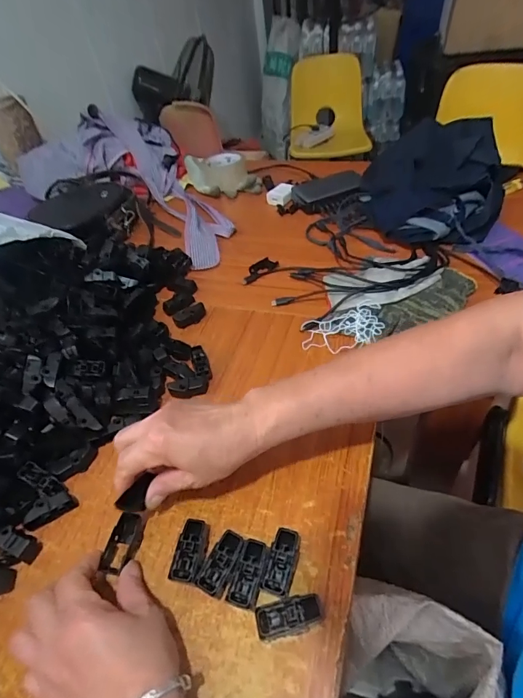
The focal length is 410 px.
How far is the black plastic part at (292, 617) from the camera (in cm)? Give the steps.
Endpoints: (256, 625), (322, 609)
Real size ≈ 5.2 cm
Apparent size = √((322 - 256)² + (625 - 609)²) = 68 px
Distance = focal length × real size / apparent size = 410 × 5.2 / 68 = 31.4 cm
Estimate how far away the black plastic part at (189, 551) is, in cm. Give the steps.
Endpoints: (200, 520), (181, 582)
Real size ≈ 5.6 cm
Apparent size = √((200 - 181)² + (582 - 520)²) = 65 px
Distance = focal length × real size / apparent size = 410 × 5.6 / 65 = 35.3 cm
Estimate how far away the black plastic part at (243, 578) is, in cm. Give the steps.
Endpoints: (258, 541), (238, 607)
Real size ≈ 5.7 cm
Apparent size = √((258 - 238)² + (607 - 541)²) = 69 px
Distance = focal length × real size / apparent size = 410 × 5.7 / 69 = 33.9 cm
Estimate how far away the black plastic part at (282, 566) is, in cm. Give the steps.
Endpoints: (290, 529), (272, 594)
Real size ≈ 5.6 cm
Apparent size = √((290 - 272)² + (594 - 529)²) = 67 px
Distance = focal length × real size / apparent size = 410 × 5.6 / 67 = 34.3 cm
